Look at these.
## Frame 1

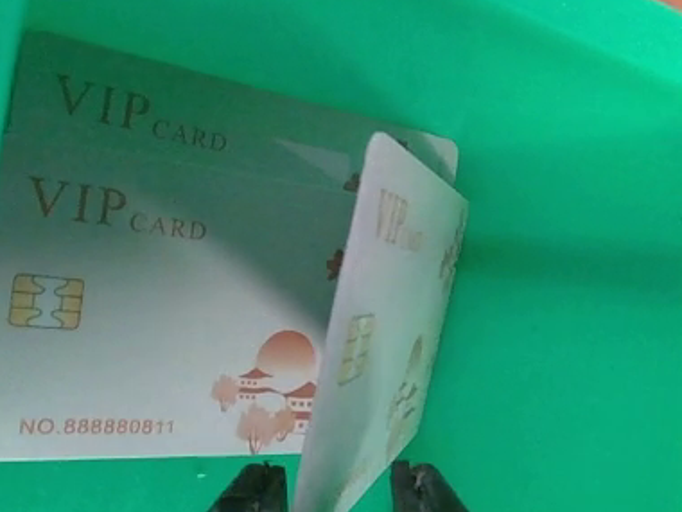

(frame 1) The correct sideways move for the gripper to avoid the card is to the right.
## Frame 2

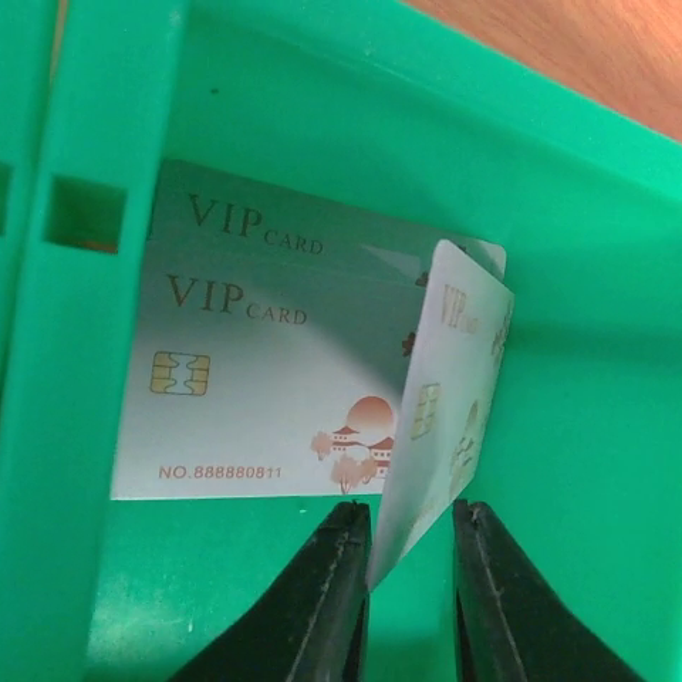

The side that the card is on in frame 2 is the left.
